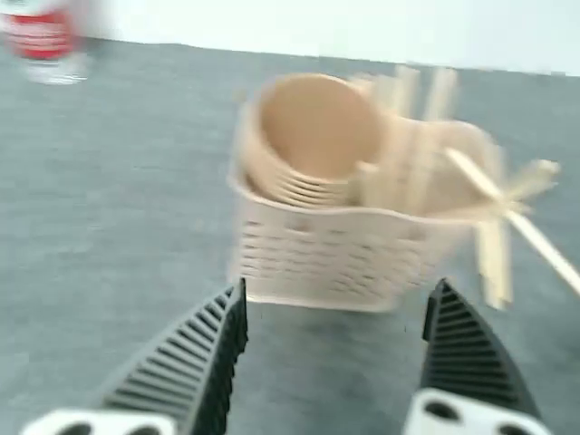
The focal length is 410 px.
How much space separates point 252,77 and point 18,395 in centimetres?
35.9

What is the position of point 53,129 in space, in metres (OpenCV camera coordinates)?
(-0.215, -0.080, 0.392)

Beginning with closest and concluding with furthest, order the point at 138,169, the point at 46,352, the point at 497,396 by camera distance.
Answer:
the point at 497,396, the point at 46,352, the point at 138,169

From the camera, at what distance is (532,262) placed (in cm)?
37.9

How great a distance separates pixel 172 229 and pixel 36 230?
107 millimetres

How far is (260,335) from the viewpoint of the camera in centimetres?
31.2

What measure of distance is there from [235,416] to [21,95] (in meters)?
0.363

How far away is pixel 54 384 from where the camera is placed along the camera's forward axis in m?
0.276

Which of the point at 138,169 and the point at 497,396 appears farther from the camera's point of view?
the point at 138,169

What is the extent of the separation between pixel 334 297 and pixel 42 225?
0.244m

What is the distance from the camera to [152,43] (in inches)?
18.47

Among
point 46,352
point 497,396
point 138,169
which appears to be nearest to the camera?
point 497,396

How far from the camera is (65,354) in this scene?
0.940 feet

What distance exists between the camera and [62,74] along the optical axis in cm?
42.9

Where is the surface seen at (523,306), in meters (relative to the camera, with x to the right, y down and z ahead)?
(0.206, 0.079, 0.355)

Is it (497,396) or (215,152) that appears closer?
(497,396)

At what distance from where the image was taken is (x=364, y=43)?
0.472 meters

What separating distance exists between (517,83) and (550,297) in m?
0.280

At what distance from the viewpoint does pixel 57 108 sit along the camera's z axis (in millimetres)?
406

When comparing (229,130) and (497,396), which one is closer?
(497,396)

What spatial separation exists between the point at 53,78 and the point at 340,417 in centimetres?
41.6

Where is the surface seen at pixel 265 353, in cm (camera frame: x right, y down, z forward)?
(-1.2, 10.3, 30.6)

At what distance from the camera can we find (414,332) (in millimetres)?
331
